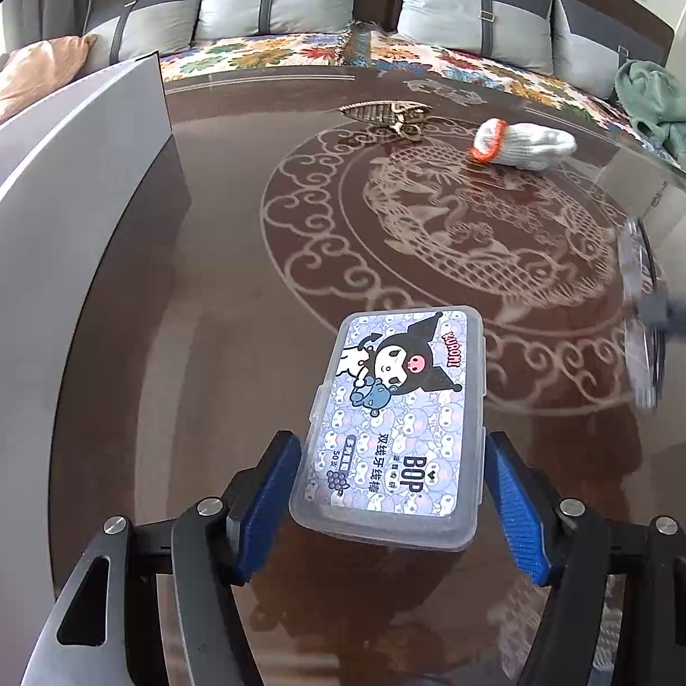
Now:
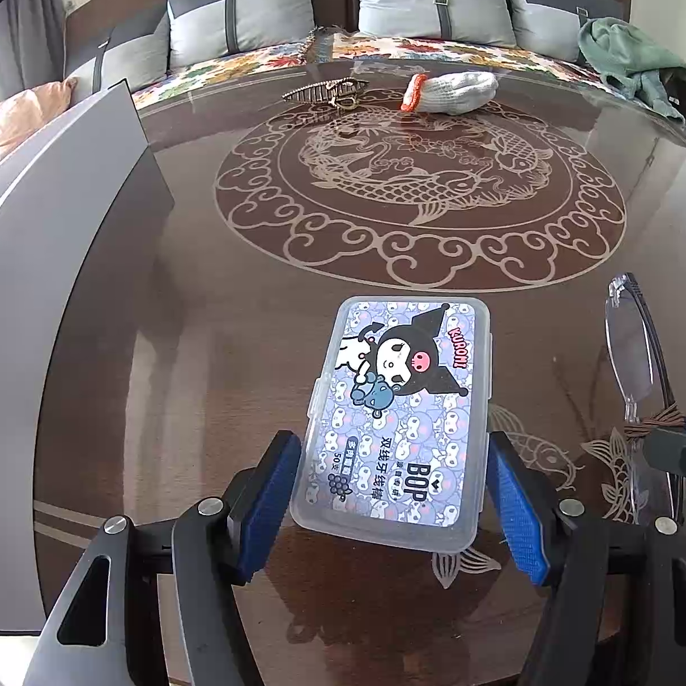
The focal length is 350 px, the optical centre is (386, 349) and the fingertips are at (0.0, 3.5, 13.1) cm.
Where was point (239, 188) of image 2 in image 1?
[295, 228]
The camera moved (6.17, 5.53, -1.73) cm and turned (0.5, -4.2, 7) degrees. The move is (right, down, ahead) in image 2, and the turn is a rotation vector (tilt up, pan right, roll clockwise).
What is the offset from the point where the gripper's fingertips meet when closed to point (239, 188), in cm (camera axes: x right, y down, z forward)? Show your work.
In image 1: (295, 228)
Lens distortion: too large to triangulate
Depth ~ 23.4 cm
Right of the camera ~ -11.4 cm
Down from the camera ~ -12.5 cm
Offset = (right, down, depth) - fingertips = (-11.4, -12.5, 23.4) - (0.0, 3.5, 13.1) = (-11.4, -16.0, 10.3) cm
Is that point where the fingertips would close? no
